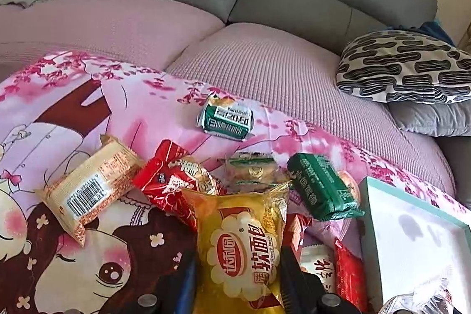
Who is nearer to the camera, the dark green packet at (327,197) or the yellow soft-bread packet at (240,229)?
yellow soft-bread packet
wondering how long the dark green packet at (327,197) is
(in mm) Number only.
75
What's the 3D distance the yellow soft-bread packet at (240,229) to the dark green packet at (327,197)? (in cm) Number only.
12.9
